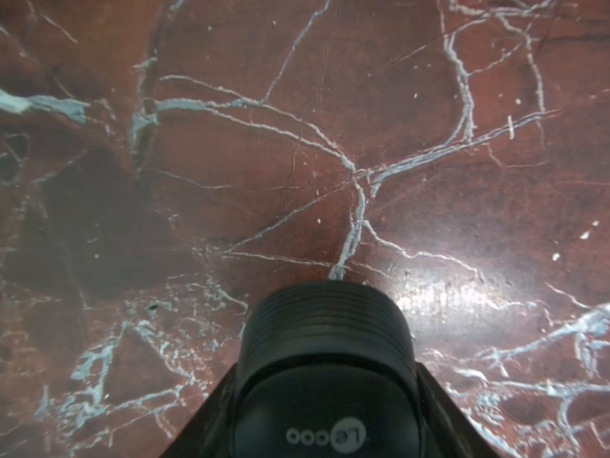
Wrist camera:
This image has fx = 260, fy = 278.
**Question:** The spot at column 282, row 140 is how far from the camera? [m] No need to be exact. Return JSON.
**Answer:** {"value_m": 0.12}

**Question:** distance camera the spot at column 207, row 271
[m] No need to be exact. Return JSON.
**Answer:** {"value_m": 0.13}

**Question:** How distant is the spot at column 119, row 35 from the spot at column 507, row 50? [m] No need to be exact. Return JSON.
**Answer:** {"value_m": 0.17}

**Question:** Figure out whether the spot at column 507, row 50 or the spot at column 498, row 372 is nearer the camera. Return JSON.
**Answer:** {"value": "spot at column 507, row 50"}

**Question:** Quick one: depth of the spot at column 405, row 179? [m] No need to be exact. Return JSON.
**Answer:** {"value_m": 0.11}

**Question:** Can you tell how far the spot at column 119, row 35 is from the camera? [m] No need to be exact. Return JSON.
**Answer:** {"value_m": 0.12}

